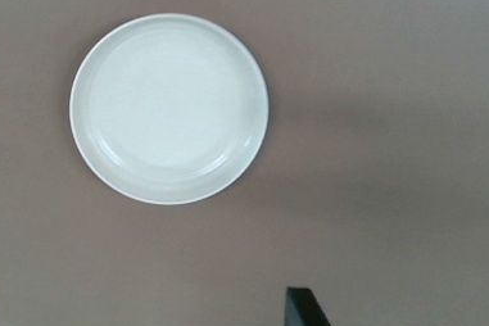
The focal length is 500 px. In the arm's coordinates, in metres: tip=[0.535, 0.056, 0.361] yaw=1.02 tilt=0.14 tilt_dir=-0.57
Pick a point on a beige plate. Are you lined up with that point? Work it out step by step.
Beige plate: pixel (167, 108)
Where the gripper would land: (162, 89)
Error right in the picture ≈ 0.005 m
Error up in the picture ≈ -0.021 m
Picture right, in the arm's axes = (cos(yaw), sin(yaw)) = (cos(1.02), sin(1.02)) = (0.523, 0.852)
Picture up, in the arm's axes = (-sin(yaw), cos(yaw)) = (-0.852, 0.523)
Move = error right × picture right + error up × picture up = 0.005 × (0.523, 0.852) + (-0.021) × (-0.852, 0.523) = (0.021, -0.007) m
Goal = tip + move = (0.535, 0.056) + (0.021, -0.007) = (0.556, 0.049) m
Length of the move = √(0.021² + (-0.007)²) = 0.022 m
Lined up (within 0.02 m)? 0.022 ≥ 0.02, so no
